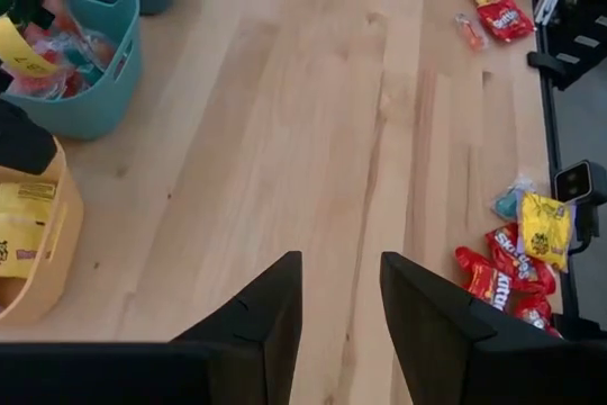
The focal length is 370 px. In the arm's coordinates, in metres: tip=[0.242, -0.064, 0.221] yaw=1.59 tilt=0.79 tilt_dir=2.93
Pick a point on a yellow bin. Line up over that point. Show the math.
Yellow bin: at (27, 297)
Where the gripper would land: (268, 334)
Gap right in the image: about -0.162 m
Gap up in the image: about 0.014 m
Image right, in the arm's axes = (cos(yaw), sin(yaw)) = (cos(1.59), sin(1.59)) = (-0.019, 1.000)
Image up, in the arm's axes = (-sin(yaw), cos(yaw)) = (-1.000, -0.019)
Move = gap right * image right + gap up * image up = -0.162 * (-0.019, 1.000) + 0.014 * (-1.000, -0.019) = (-0.011, -0.162) m
New position = tip + move = (0.242, -0.064) + (-0.011, -0.162) = (0.231, -0.226) m
Length of the move = sqrt((-0.011)^2 + (-0.162)^2) = 0.162 m
Lined up before the move (within 0.02 m)? 0.162 >= 0.02, so no
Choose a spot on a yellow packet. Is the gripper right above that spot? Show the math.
Yellow packet: at (547, 215)
Where the gripper would land: (268, 334)
Gap right in the image: about 0.298 m
Gap up in the image: about 0.126 m
Image right, in the arm's axes = (cos(yaw), sin(yaw)) = (cos(1.59), sin(1.59)) = (-0.019, 1.000)
Image up, in the arm's axes = (-sin(yaw), cos(yaw)) = (-1.000, -0.019)
Move = gap right * image right + gap up * image up = 0.298 * (-0.019, 1.000) + 0.126 * (-1.000, -0.019) = (-0.132, 0.296) m
New position = tip + move = (0.242, -0.064) + (-0.132, 0.296) = (0.110, 0.232) m
Length of the move = sqrt((-0.132)^2 + 0.296^2) = 0.324 m
Lined up (within 0.02 m)? 0.324 >= 0.02, so no
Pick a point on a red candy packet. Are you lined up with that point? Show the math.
Red candy packet: at (530, 273)
Where the gripper would land: (268, 334)
Gap right in the image: about 0.268 m
Gap up in the image: about 0.063 m
Image right, in the arm's axes = (cos(yaw), sin(yaw)) = (cos(1.59), sin(1.59)) = (-0.019, 1.000)
Image up, in the arm's axes = (-sin(yaw), cos(yaw)) = (-1.000, -0.019)
Move = gap right * image right + gap up * image up = 0.268 * (-0.019, 1.000) + 0.063 * (-1.000, -0.019) = (-0.068, 0.267) m
New position = tip + move = (0.242, -0.064) + (-0.068, 0.267) = (0.174, 0.203) m
Length of the move = sqrt((-0.068)^2 + 0.267^2) = 0.276 m
Lined up (within 0.02 m)? 0.276 >= 0.02, so no
